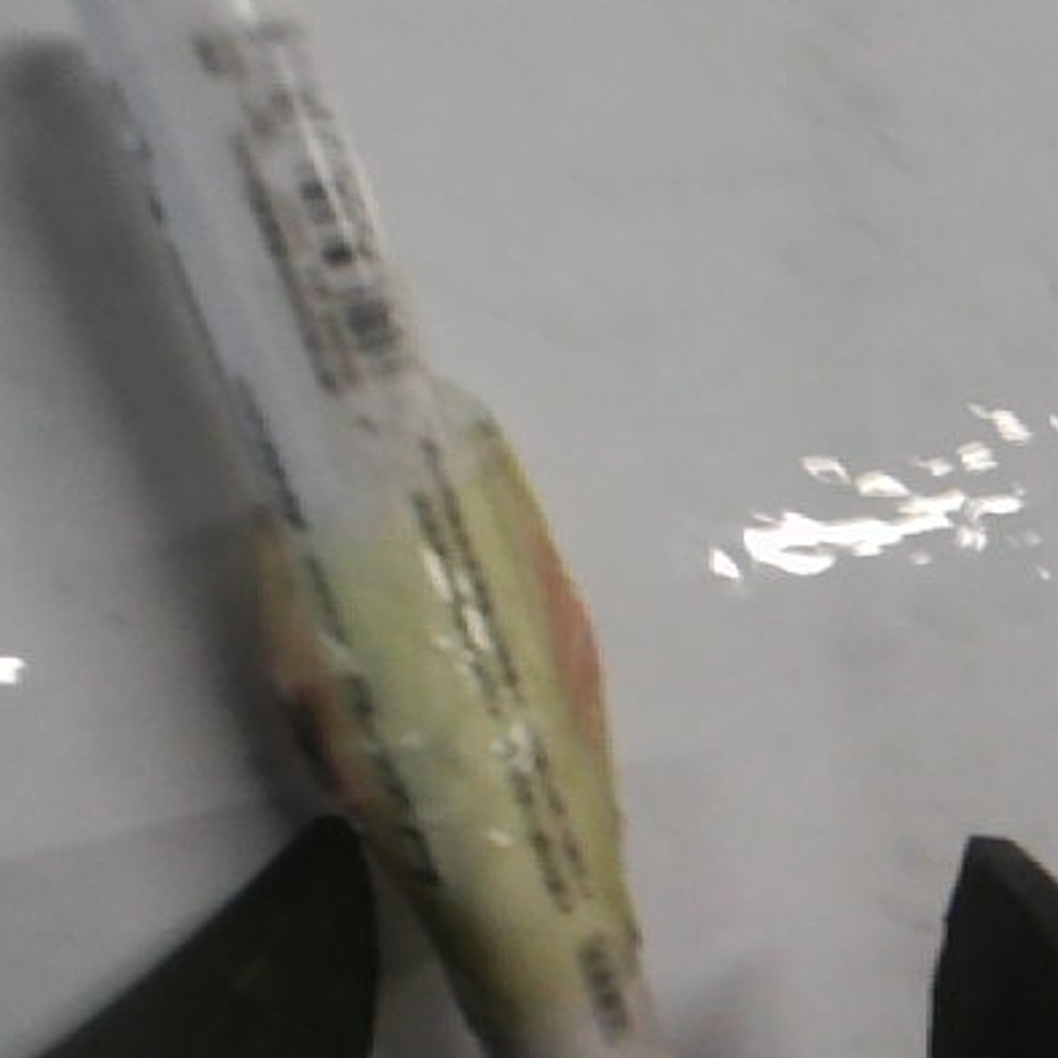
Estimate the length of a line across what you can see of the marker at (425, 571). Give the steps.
Real span ≈ 2.4 cm
Opposite edges: (274, 636), (545, 520)
Apparent span = √((545 - 274)² + (636 - 520)²) = 295 px
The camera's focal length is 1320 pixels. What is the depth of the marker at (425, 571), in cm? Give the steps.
Depth = focal length × real span / apparent span = 1320 × 2.4 / 295 = 10.7 cm
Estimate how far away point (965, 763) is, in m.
0.16
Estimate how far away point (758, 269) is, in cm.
14.0
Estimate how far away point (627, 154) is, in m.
0.13
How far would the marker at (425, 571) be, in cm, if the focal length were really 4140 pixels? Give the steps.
Depth = focal length × real span / apparent span = 4140 × 2.4 / 295 = 33.7 cm
